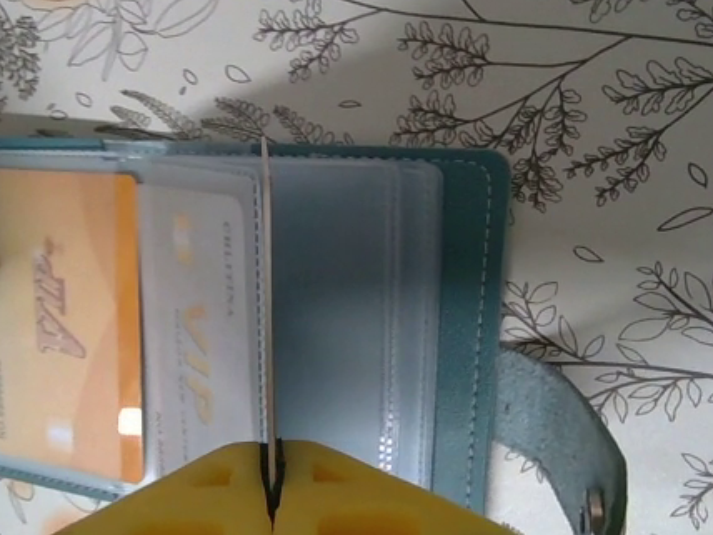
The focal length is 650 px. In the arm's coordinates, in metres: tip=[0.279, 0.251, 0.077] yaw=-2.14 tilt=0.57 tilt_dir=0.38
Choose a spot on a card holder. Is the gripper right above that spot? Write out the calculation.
Card holder: at (385, 232)
Spot straight below the gripper: (388, 359)
Gap right in the picture ≈ 0.000 m
Gap up in the picture ≈ 0.028 m
Picture right, in the arm's axes = (cos(yaw), sin(yaw)) = (cos(-2.14), sin(-2.14)) = (-0.539, -0.842)
Picture up, in the arm's axes = (-sin(yaw), cos(yaw)) = (0.842, -0.539)
Move = gap right × picture right + gap up × picture up = 0.000 × (-0.539, -0.842) + 0.028 × (0.842, -0.539) = (0.024, -0.015) m
New position = tip + move = (0.279, 0.251) + (0.024, -0.015) = (0.303, 0.236) m
Distance to move = √(0.024² + (-0.015)²) = 0.028 m
Lined up (within 0.02 m)? 0.028 ≥ 0.02, so no
